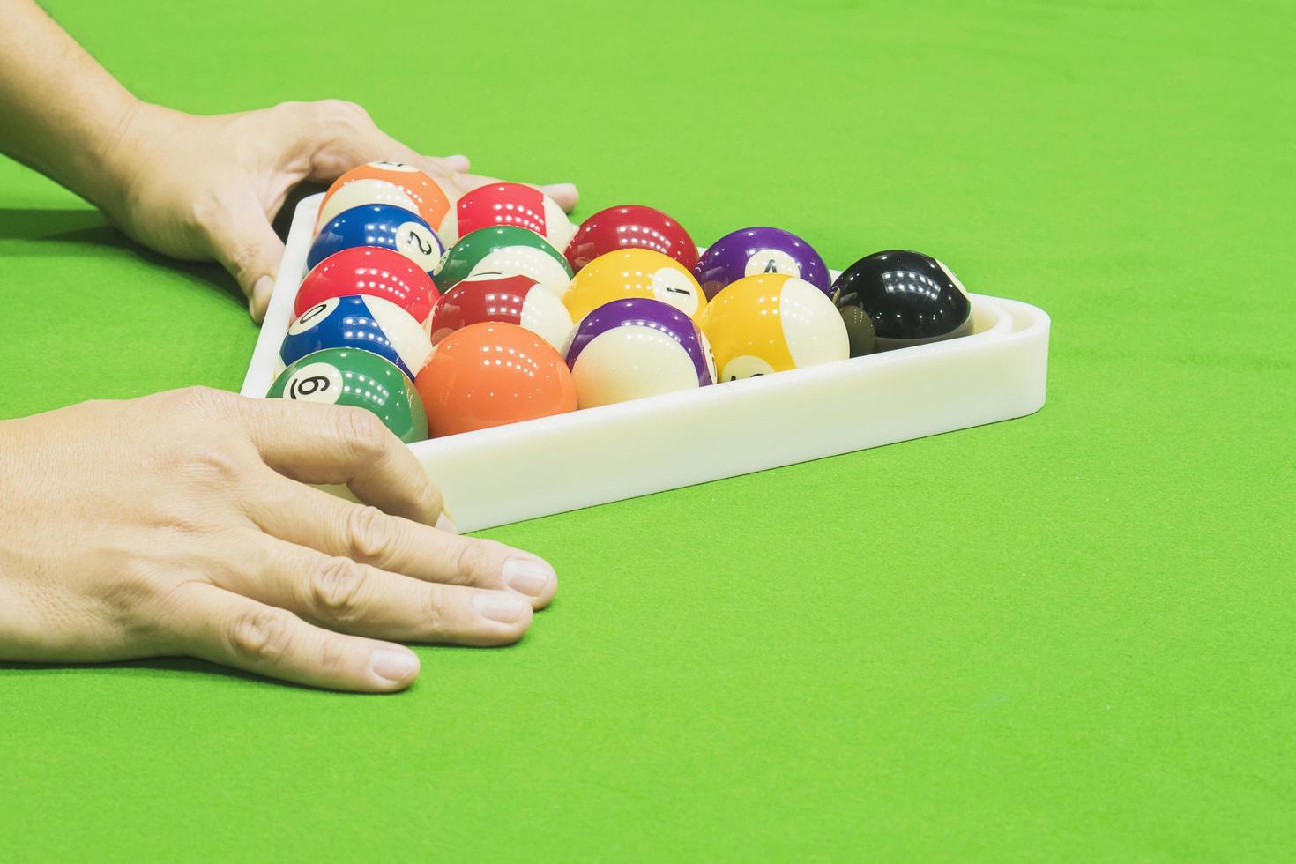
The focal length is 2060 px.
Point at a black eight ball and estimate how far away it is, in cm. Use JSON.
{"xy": [901, 302], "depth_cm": 82.9}
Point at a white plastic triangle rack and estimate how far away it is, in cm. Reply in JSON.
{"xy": [709, 414], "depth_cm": 77.2}
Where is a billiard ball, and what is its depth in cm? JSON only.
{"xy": [493, 380], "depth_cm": 76.7}
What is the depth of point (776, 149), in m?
1.16
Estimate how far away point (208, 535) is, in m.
0.66
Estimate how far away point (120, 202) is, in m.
1.00
